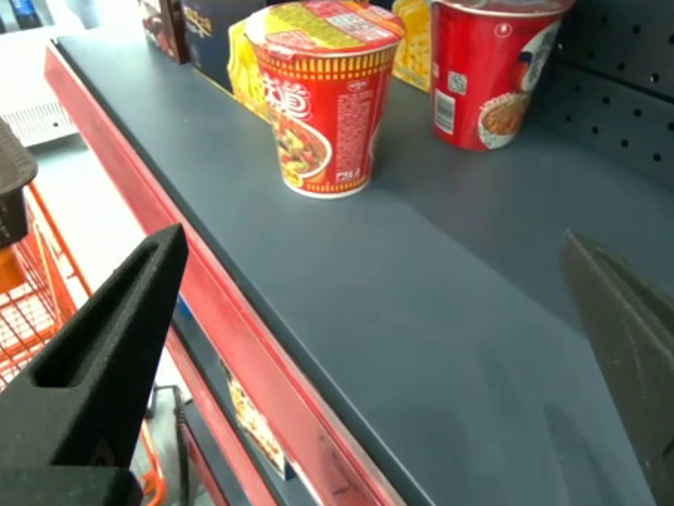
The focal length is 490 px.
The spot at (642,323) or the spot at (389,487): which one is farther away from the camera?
the spot at (389,487)

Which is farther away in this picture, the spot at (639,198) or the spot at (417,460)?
the spot at (639,198)

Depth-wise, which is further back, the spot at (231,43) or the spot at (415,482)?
the spot at (231,43)

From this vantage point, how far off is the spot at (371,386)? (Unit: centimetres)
25.6 cm

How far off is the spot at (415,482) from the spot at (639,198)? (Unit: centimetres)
28.1 cm

